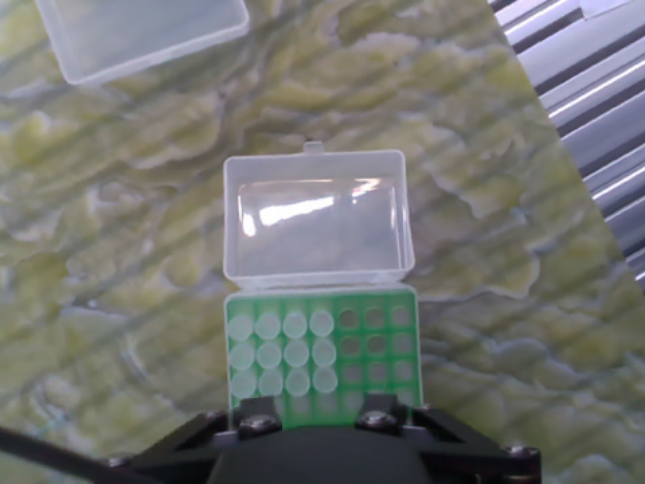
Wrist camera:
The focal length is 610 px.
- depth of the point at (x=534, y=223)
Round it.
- 52 cm, roughly.
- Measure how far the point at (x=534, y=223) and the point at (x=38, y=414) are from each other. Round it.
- ~46 cm
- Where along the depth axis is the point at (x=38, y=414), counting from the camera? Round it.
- The depth is 53 cm.
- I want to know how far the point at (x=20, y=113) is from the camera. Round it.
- 51 cm.
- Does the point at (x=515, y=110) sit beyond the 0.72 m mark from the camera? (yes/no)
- No.
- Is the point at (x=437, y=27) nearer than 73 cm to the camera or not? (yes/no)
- Yes.
